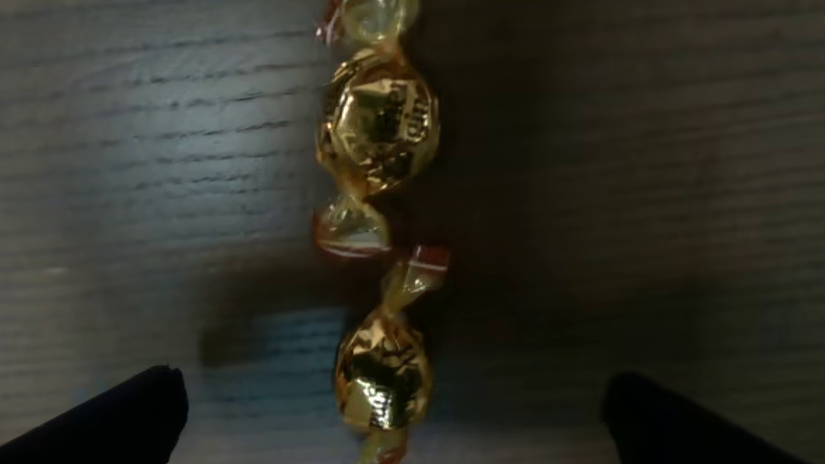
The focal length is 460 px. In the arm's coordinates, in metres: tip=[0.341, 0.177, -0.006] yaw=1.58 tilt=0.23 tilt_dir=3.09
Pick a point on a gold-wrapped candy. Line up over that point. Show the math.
Gold-wrapped candy: pixel (382, 371)
Going straight down, the gripper lands at: (401, 370)
Offset right in the picture ≈ -0.004 m
Offset up in the picture ≈ 0.001 m
Picture right, in the arm's axes = (cos(yaw), sin(yaw)) = (cos(1.58), sin(1.58)) = (-0.009, 1.000)
Picture up, in the arm's axes = (-sin(yaw), cos(yaw)) = (-1.000, -0.009)
Move = offset right · picture right + offset up · picture up = -0.004 · (-0.009, 1.000) + 0.001 · (-1.000, -0.009) = (-0.001, -0.004) m
New position = tip + move = (0.341, 0.177) + (-0.001, -0.004) = (0.340, 0.173) m
Length of the move = √((-0.001)² + (-0.004)²) = 0.004 m
Lined up already (within 0.02 m)? 0.004 < 0.02, so yes
